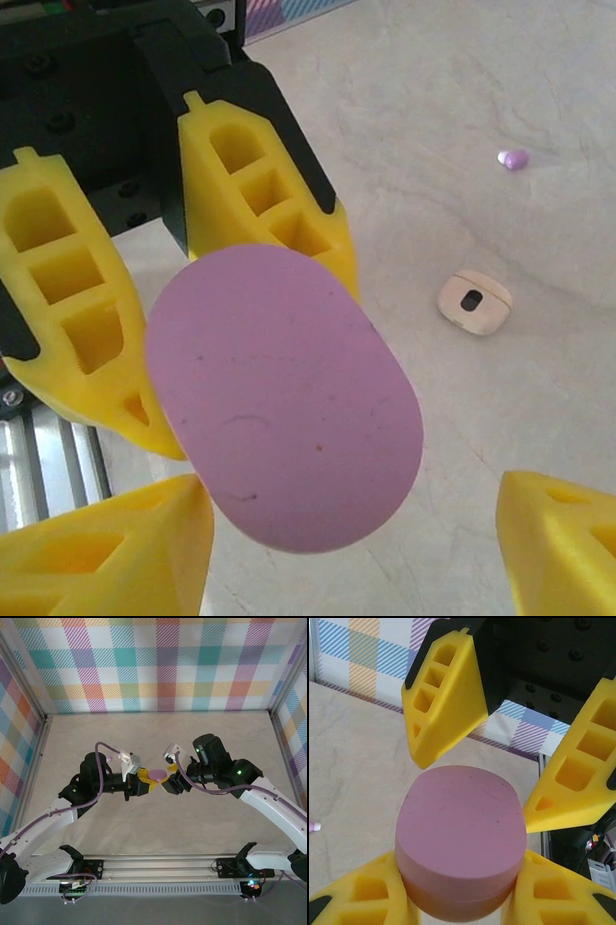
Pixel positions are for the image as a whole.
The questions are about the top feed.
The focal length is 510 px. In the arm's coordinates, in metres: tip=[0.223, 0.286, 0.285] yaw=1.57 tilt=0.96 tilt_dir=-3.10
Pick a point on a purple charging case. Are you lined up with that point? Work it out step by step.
Purple charging case: pixel (282, 399)
Spot straight below the gripper: (355, 500)
Offset right in the image ~ -0.011 m
Offset up in the image ~ 0.014 m
Image right, in the arm's axes = (cos(yaw), sin(yaw)) = (cos(1.57), sin(1.57)) = (0.001, 1.000)
Image up, in the arm's axes = (-sin(yaw), cos(yaw)) = (-1.000, 0.001)
Move = offset right * image right + offset up * image up = -0.011 * (0.001, 1.000) + 0.014 * (-1.000, 0.001) = (-0.014, -0.011) m
New position = tip + move = (0.223, 0.286) + (-0.014, -0.011) = (0.209, 0.275) m
Distance to move = sqrt((-0.014)**2 + (-0.011)**2) = 0.018 m
Lined up (within 0.02 m)? 0.018 < 0.02, so yes
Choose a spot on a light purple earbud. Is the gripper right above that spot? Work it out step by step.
Light purple earbud: pixel (513, 160)
Spot straight below the gripper: (355, 500)
Offset right in the image ~ 0.135 m
Offset up in the image ~ 0.327 m
Image right, in the arm's axes = (cos(yaw), sin(yaw)) = (cos(1.57), sin(1.57)) = (0.001, 1.000)
Image up, in the arm's axes = (-sin(yaw), cos(yaw)) = (-1.000, 0.001)
Move = offset right * image right + offset up * image up = 0.135 * (0.001, 1.000) + 0.327 * (-1.000, 0.001) = (-0.327, 0.135) m
New position = tip + move = (0.223, 0.286) + (-0.327, 0.135) = (-0.104, 0.421) m
Distance to move = sqrt((-0.327)**2 + 0.135**2) = 0.354 m
Lined up (within 0.02 m)? 0.354 >= 0.02, so no
